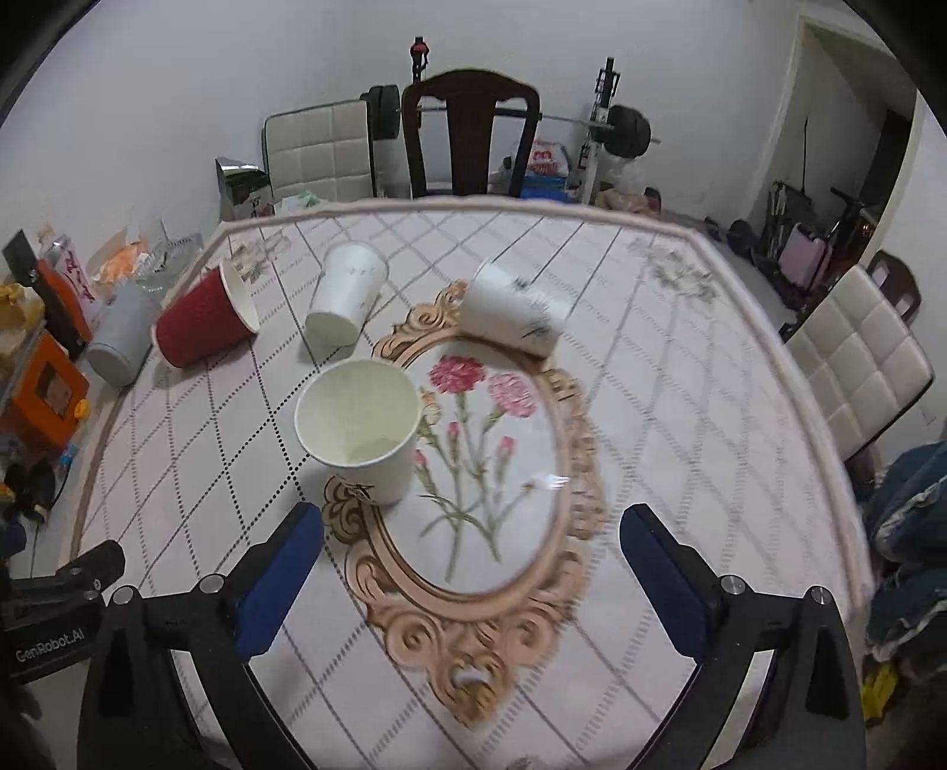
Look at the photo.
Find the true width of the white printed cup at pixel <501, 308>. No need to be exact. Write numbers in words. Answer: Six centimetres.
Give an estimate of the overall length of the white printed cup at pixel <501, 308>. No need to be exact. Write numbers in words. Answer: Nine centimetres.
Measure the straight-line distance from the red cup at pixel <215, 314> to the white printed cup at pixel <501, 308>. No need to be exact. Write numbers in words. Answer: Twenty-eight centimetres.
